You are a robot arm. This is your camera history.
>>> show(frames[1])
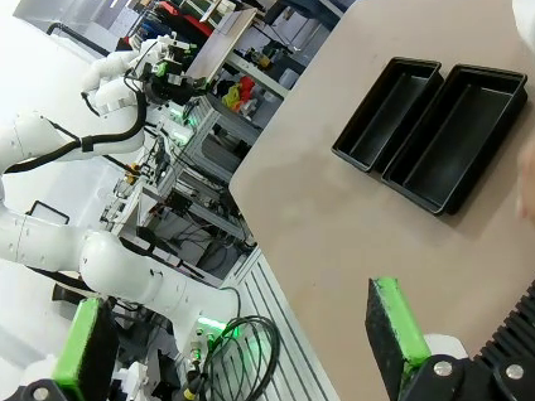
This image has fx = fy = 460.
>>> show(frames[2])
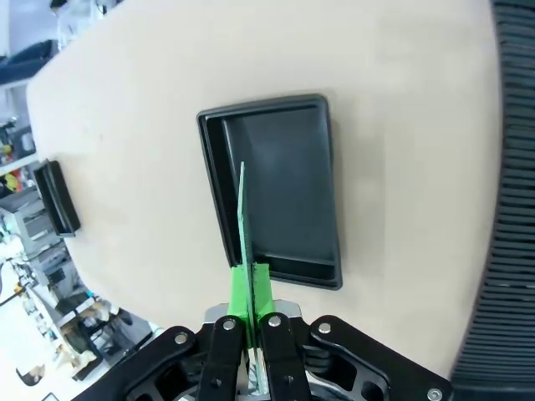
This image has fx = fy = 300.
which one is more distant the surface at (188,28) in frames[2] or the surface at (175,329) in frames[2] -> I'd go with the surface at (188,28) in frames[2].
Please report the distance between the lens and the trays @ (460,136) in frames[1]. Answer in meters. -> I'd say 0.53 meters.
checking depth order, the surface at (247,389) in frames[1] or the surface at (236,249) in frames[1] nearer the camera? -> That's the surface at (247,389) in frames[1].
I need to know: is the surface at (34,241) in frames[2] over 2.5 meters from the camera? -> No.
